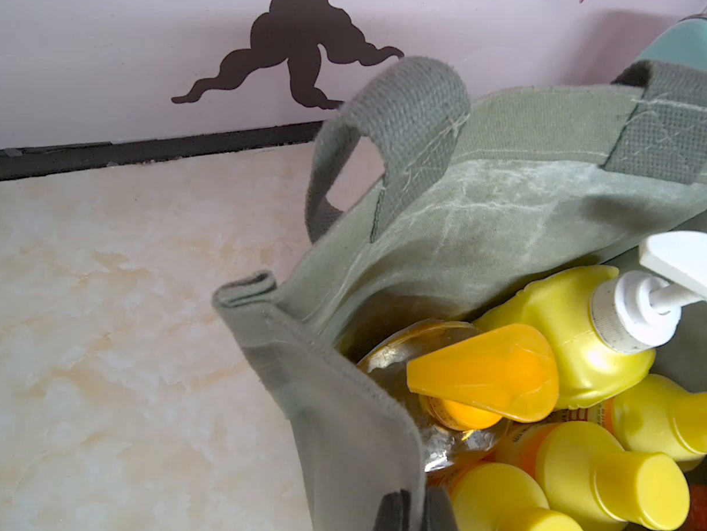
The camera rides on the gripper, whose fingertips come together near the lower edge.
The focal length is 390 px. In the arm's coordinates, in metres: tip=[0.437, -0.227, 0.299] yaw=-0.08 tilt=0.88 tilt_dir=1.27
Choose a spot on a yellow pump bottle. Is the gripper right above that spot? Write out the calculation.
Yellow pump bottle: at (569, 331)
Spot straight below the gripper: (331, 479)
Offset right in the image: about 0.101 m
Offset up in the image: about 0.069 m
Image right, in the arm's axes = (cos(yaw), sin(yaw)) = (cos(-0.08), sin(-0.08)) = (0.997, -0.080)
Image up, in the arm's axes = (-sin(yaw), cos(yaw)) = (0.080, 0.997)
Move = offset right * image right + offset up * image up = 0.101 * (0.997, -0.080) + 0.069 * (0.080, 0.997) = (0.106, 0.061) m
New position = tip + move = (0.437, -0.227) + (0.106, 0.061) = (0.543, -0.166) m
Length of the move = sqrt(0.106^2 + 0.061^2) = 0.122 m
Lined up (within 0.02 m)? 0.122 >= 0.02, so no
